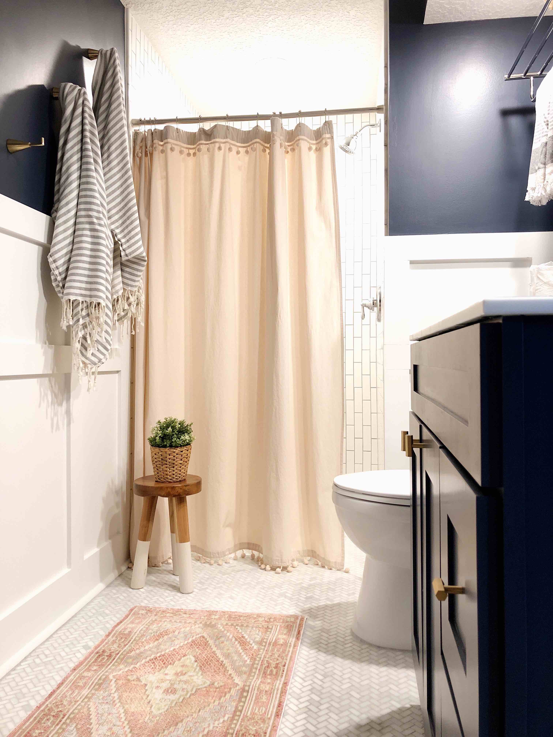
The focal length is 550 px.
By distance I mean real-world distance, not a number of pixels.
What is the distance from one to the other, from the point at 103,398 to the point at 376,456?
5.21 ft

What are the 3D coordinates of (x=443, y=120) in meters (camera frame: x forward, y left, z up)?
(2.07, -0.63, 0.94)

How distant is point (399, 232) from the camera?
2.08 metres

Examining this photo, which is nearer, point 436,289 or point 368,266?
point 436,289

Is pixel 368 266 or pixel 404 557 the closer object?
pixel 404 557

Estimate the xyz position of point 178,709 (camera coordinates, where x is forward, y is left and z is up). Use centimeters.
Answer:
(129, 23, -81)

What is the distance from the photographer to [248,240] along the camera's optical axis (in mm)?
2299

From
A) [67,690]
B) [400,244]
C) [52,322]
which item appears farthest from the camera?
[400,244]

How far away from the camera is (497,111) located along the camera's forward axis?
2.03m

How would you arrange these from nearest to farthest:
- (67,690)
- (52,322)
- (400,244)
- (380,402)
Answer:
(67,690) < (52,322) < (400,244) < (380,402)

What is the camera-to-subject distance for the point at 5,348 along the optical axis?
1.47 m

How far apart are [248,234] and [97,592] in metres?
1.50

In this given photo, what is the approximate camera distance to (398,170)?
209 centimetres

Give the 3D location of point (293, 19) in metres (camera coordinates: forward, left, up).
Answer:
(2.36, -0.08, 1.51)

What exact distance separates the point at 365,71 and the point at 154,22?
42.3 inches

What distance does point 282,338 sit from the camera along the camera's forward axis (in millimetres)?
2182

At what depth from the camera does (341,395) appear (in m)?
2.25

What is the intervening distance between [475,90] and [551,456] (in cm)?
200

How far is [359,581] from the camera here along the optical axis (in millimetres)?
2113

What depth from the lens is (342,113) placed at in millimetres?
2221

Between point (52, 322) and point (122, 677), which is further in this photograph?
point (52, 322)

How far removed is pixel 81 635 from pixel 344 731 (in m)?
0.86

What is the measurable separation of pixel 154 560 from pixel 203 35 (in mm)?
2296
